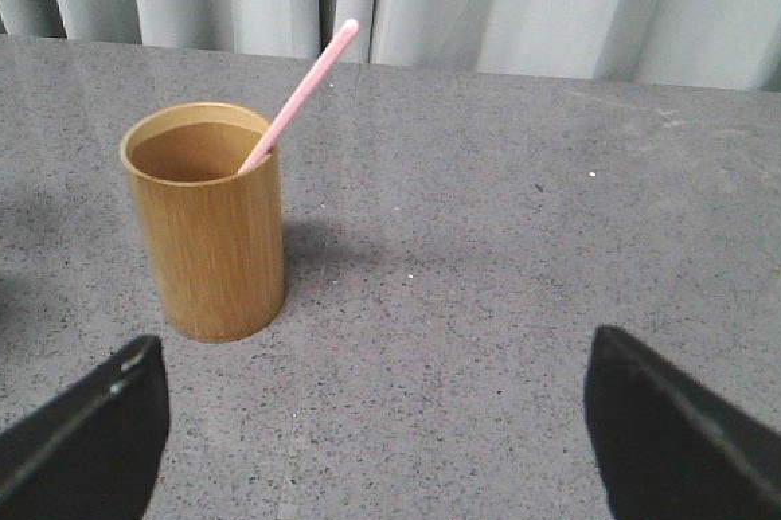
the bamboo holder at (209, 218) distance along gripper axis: 22.2 centimetres
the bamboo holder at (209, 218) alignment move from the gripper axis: left by 9.2 centimetres, down by 6.0 centimetres
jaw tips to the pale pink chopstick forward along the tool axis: 21.1 centimetres
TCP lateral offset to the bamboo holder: left by 9.2 centimetres
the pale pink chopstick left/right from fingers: left by 1.7 centimetres
